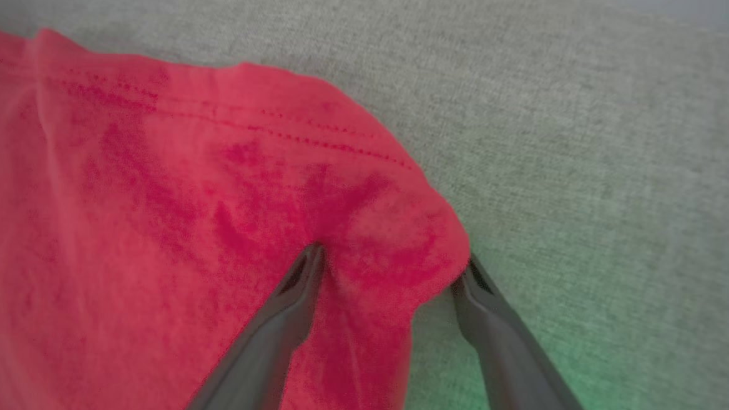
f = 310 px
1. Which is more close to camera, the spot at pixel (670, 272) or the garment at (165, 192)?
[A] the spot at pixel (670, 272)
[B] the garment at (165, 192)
A
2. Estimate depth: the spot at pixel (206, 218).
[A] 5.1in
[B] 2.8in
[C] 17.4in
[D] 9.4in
A
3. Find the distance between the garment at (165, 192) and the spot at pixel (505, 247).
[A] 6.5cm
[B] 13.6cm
B
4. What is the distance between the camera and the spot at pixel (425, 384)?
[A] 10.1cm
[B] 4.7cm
A
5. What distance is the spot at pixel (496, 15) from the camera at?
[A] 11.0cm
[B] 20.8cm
A
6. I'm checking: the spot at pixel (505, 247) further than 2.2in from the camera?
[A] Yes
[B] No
A
